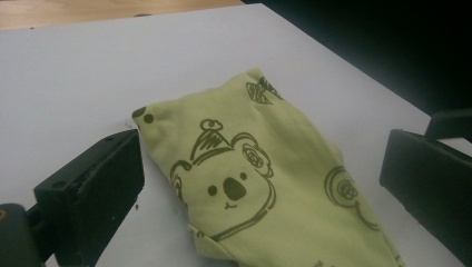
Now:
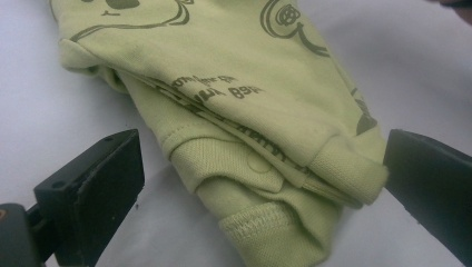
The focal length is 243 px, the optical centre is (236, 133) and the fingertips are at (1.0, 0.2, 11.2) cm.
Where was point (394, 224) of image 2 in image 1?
out of view
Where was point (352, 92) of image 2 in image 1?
[396, 258]
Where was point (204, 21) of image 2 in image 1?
[285, 195]
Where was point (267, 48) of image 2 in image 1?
[333, 219]
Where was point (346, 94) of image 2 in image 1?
[392, 260]
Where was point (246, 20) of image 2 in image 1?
[312, 186]
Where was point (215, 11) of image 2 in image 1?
[288, 179]
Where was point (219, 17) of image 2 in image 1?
[293, 185]
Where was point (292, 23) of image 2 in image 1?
[351, 200]
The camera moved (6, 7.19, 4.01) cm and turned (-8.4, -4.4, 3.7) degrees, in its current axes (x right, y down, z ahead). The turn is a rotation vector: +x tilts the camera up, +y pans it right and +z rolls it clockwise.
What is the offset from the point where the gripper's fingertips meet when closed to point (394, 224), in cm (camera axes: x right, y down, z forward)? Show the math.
Match in image 1: out of view, so can't triangulate
Depth by eye ≈ 11.9 cm
Right of the camera ≈ 7.9 cm
Down from the camera ≈ 4.5 cm
From the fingertips = (right, down, depth) - fingertips = (7.9, 4.5, 11.9) - (1.0, 0.2, 11.2) = (6.9, 4.3, 0.7) cm
Between the fingers? no
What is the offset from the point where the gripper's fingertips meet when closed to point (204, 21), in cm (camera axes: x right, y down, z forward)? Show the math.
Match in image 1: (285, 195)
Lens distortion: small
Without the rotation = (285, 195) rotated by (8.4, 4.4, -3.7) degrees = (306, 155)
Shift in y = 155 - 21 = 134 px
Pixels from centre = 155 - 133 = 22 px
Depth = (focal length * move down - pixels from centre * move ahead) / shift = (243 * 7.19 - 22 * 4.01) / 134 = (1747.17 - 88.22) / 134 = 1658.95 / 134 = 12.4 cm
Right of the camera = (x - centre x) * depth / focal length = (204 - 236) * 12.4 / 243 = -1.6 cm
Down from the camera = (y - centre y) * depth / focal length = (21 - 133) * 12.4 / 243 = -5.7 cm
From the fingertips = (right, down, depth) - fingertips = (-1.6, -5.7, 12.4) - (1.0, 0.2, 11.2) = (-2.6, -5.9, 1.2) cm
Between the fingers? no
